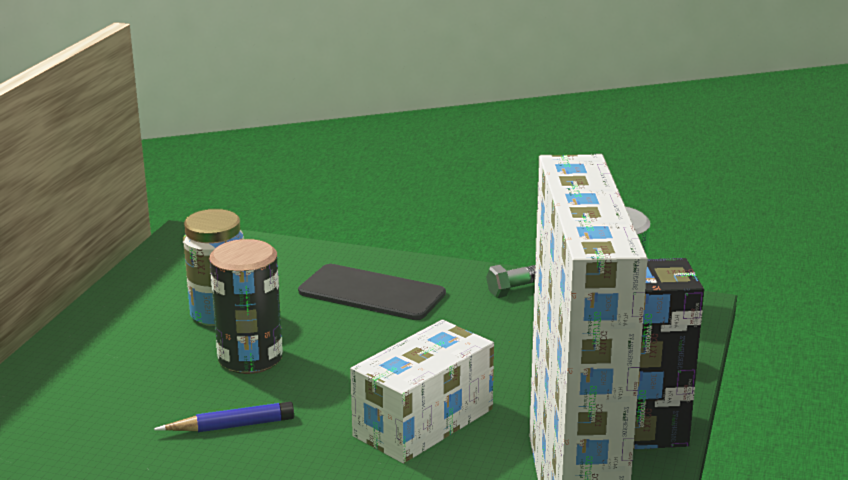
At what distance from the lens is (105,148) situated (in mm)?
1571

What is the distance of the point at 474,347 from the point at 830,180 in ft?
7.95

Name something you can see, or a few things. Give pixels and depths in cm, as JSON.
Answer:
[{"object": "box", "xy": [422, 390], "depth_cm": 118.1}, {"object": "marker", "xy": [233, 418], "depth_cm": 123.8}]

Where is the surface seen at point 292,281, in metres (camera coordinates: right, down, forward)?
(-0.150, 0.047, 1.520)

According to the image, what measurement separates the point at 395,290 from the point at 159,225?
1.81m

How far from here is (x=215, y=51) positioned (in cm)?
367.3

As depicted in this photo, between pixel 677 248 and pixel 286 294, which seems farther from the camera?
pixel 677 248

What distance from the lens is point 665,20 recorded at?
4.05m

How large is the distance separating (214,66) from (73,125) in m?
2.23

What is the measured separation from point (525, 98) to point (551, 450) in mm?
3008

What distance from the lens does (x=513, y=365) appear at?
53.08 inches

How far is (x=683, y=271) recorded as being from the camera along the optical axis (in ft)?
3.86

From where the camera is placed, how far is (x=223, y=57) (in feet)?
12.10

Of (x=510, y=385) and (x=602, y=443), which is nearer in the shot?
(x=602, y=443)

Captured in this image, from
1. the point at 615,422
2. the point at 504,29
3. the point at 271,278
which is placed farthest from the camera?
the point at 504,29

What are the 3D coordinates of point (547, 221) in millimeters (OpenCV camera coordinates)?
(99, -15, 1069)

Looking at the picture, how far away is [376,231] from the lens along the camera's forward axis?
3.15m

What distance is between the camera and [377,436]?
3.957ft
